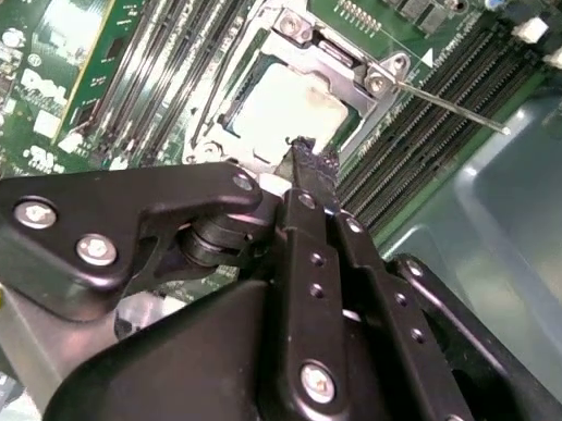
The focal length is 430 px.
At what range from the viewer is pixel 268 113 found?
197 mm

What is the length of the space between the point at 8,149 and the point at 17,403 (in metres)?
0.122

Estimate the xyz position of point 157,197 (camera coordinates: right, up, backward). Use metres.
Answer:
(-0.026, 0.003, -0.091)

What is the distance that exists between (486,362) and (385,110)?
5.34 inches

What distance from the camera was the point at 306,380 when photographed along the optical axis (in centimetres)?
6.3

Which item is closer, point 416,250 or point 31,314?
point 31,314

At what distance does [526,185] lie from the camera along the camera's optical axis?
189 millimetres

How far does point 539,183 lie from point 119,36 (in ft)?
0.600

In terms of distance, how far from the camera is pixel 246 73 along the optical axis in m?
0.189

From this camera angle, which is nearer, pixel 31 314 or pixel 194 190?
pixel 31 314

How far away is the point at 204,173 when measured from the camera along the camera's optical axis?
108mm

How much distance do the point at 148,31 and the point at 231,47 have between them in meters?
0.035

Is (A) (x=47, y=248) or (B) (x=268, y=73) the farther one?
(B) (x=268, y=73)

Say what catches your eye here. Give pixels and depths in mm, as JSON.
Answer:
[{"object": "thin metal lever", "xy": [456, 108], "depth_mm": 201}]

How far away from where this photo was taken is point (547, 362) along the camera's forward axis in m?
0.146

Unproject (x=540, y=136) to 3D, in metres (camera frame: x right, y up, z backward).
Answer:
(0.117, 0.033, -0.195)

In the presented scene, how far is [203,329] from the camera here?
7.2cm

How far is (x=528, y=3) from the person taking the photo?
7.07 inches
